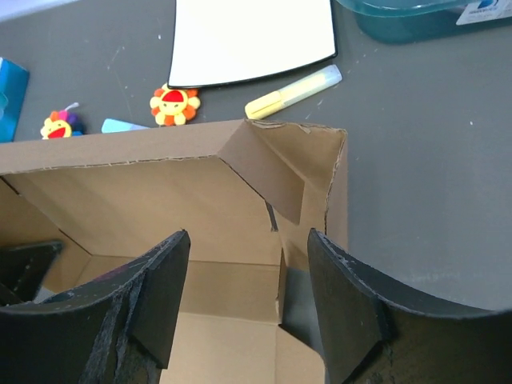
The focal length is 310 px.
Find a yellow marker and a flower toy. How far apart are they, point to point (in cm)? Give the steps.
Yellow marker: pixel (274, 102), depth ≈ 36.8 cm
Flower toy: pixel (174, 107), depth ≈ 39.7 cm
Offset in the image plane ≈ 12.5 cm
Depth offset = 39.7 - 36.8 = 2.9 cm
Total distance = √(offset in the image plane² + depth offset²) = √(12.5² + 2.9²) = 12.8 cm
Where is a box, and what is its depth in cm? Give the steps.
Position in the image: (13, 75)
Edges: (14, 64), (14, 136)
Apparent size = 136 - 64 = 72 px
Real size ≈ 11.5 cm
Depth = focal length × real size / apparent size = 310 × 11.5 / 72 = 49.5 cm
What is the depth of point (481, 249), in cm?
28.9
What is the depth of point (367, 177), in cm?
33.3
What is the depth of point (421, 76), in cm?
34.4
